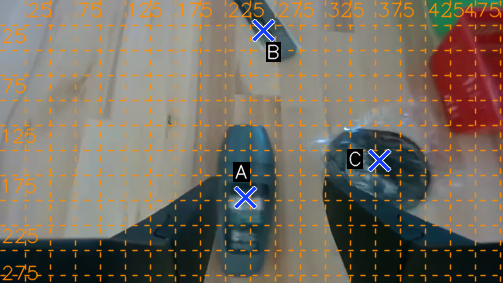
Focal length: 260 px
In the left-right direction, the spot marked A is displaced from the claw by 0.6 inches left.
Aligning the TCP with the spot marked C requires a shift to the right.
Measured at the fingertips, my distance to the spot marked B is 8.2 inches.
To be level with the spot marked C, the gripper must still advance 4.5 inches.
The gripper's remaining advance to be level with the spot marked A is 2.3 inches.
